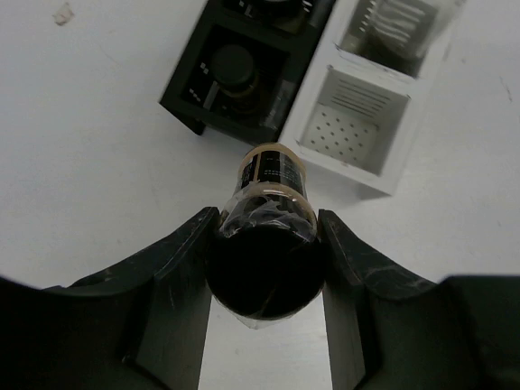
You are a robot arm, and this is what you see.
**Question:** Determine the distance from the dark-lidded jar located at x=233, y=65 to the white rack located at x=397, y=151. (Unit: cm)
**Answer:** roughly 16.1 centimetres

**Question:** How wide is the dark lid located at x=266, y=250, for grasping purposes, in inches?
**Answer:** roughly 1.5 inches

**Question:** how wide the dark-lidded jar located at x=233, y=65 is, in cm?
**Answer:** roughly 3.8 centimetres

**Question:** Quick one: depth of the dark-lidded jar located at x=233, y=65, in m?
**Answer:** roughly 0.312 metres

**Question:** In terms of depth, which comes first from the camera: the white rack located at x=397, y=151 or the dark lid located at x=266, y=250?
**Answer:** the dark lid

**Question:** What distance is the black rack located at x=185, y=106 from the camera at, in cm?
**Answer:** roughly 31.1 centimetres

